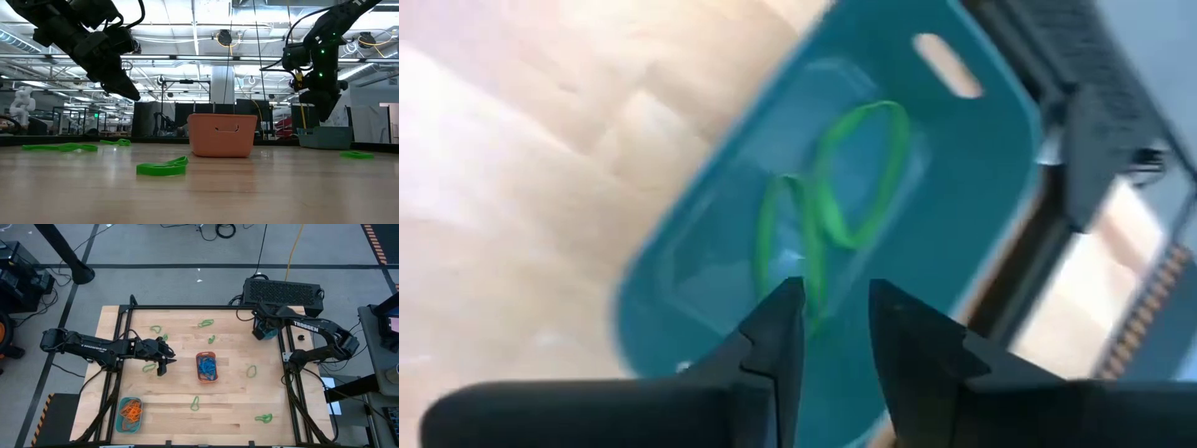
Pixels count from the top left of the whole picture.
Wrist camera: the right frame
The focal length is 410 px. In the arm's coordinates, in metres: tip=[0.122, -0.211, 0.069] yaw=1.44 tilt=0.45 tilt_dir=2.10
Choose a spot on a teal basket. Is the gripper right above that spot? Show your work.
Teal basket: pixel (985, 187)
Where the gripper would land: (763, 253)
Gap right in the picture ≈ 0.085 m
Gap up in the picture ≈ 0.029 m
Picture right, in the arm's axes = (cos(yaw), sin(yaw)) = (cos(1.44), sin(1.44)) = (0.130, 0.991)
Picture up, in the arm's axes = (-sin(yaw), cos(yaw)) = (-0.991, 0.130)
Move = gap right × picture right + gap up × picture up = 0.085 × (0.130, 0.991) + 0.029 × (-0.991, 0.130) = (-0.018, 0.088) m
Goal = tip + move = (0.122, -0.211) + (-0.018, 0.088) = (0.104, -0.123) m
Distance to move = √((-0.018)² + 0.088²) = 0.090 m
Lined up (within 0.02 m)? 0.090 ≥ 0.02, so no
